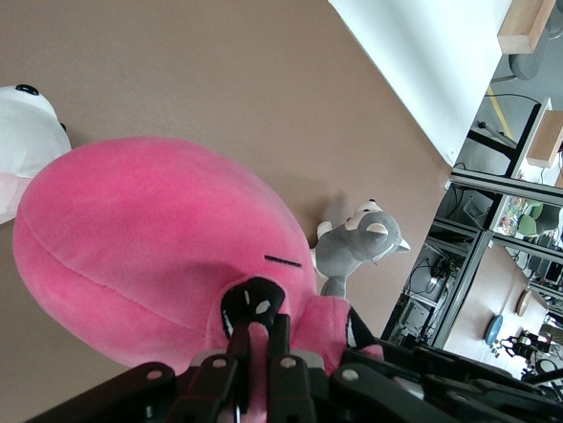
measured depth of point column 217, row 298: 159 millimetres
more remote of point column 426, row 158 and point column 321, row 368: Point column 426, row 158
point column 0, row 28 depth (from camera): 386 millimetres
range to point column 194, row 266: 171 millimetres
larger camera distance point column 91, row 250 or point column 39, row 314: Point column 39, row 314
